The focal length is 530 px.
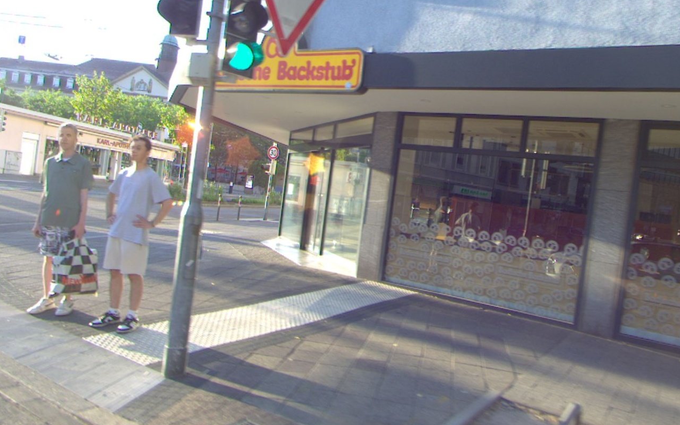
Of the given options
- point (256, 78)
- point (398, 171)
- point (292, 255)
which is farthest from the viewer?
point (292, 255)

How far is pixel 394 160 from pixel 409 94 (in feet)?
5.23

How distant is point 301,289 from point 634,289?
442 cm

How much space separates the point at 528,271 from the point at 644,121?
2.39m

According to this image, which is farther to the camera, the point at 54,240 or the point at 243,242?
the point at 243,242

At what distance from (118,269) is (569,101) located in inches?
199

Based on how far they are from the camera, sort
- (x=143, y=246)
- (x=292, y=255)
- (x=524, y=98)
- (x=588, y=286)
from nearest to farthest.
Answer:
(x=143, y=246), (x=524, y=98), (x=588, y=286), (x=292, y=255)

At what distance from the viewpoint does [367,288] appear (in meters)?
7.91

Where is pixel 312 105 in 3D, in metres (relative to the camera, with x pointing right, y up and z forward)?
(-0.45, 1.73, 8.95)

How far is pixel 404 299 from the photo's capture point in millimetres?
7423

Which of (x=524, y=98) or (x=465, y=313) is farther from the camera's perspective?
(x=465, y=313)

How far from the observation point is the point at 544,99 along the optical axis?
19.4 ft

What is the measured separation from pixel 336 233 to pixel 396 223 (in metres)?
4.43

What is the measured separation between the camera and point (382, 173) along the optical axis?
848cm

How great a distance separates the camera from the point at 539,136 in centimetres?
1052

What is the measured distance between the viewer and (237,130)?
46.5 ft

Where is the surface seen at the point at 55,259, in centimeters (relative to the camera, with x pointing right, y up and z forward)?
(-271, -43, 538)

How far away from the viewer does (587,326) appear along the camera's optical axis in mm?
6554

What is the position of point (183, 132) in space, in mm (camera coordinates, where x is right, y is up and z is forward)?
(-16294, 8112, 57306)

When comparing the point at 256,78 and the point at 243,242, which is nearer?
the point at 256,78

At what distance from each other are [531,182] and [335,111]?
6.01 meters

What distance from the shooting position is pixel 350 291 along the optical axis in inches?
302

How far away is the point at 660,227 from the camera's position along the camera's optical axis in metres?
10.4
